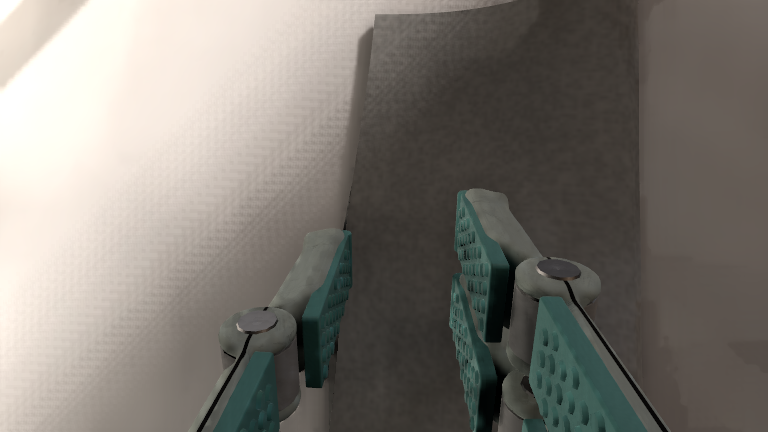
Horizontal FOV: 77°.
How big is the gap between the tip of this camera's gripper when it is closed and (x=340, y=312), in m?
0.02

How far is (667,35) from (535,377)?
0.459 feet

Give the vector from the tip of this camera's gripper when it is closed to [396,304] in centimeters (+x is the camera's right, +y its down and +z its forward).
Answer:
(0.0, 1.1, 3.9)

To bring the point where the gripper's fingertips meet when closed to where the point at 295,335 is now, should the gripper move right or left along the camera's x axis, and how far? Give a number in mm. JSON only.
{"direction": "left", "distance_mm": 22}

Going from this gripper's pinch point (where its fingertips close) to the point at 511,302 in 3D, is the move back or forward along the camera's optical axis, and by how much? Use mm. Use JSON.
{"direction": "back", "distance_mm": 27}

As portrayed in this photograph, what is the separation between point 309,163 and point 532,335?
0.13m

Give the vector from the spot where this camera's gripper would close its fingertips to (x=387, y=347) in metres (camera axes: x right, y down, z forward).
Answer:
(-0.004, 0.025, 0.036)

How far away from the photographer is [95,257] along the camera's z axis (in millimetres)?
222

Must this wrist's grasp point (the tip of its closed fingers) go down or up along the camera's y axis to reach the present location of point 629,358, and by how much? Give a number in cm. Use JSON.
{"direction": "down", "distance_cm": 2.2}

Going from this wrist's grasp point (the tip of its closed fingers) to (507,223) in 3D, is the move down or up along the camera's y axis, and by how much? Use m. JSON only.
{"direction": "up", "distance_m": 0.017}

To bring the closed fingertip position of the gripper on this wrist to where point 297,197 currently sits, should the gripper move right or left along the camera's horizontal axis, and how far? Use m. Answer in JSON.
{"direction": "left", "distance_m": 0.039}

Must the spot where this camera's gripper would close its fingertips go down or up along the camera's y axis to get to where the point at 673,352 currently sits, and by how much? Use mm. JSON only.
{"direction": "down", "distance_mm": 20}

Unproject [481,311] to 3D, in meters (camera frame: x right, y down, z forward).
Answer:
(0.020, 0.019, 0.099)

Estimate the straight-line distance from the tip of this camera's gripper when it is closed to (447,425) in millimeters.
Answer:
55

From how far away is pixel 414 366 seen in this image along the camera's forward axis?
0.16 meters

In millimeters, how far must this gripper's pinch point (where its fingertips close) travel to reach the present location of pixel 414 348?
42

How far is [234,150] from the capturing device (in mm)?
211

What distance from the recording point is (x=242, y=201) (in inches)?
8.01

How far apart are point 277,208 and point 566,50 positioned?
0.404 feet

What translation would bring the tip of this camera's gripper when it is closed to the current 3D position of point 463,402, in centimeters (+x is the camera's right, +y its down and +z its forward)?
(2.0, 4.0, 2.4)
